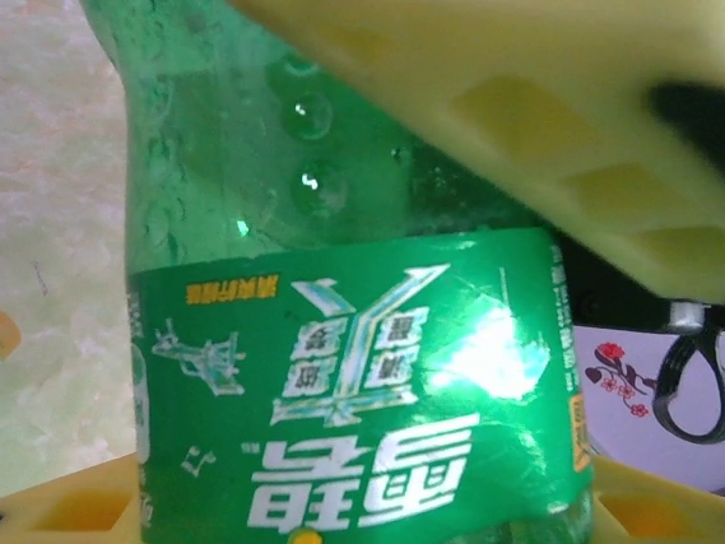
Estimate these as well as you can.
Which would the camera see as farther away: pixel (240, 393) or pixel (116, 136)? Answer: pixel (116, 136)
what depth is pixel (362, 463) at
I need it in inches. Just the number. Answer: 2.0
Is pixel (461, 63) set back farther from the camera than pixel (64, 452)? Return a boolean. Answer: False
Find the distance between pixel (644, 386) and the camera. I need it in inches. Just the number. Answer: 24.9
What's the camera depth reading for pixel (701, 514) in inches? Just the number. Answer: 2.6
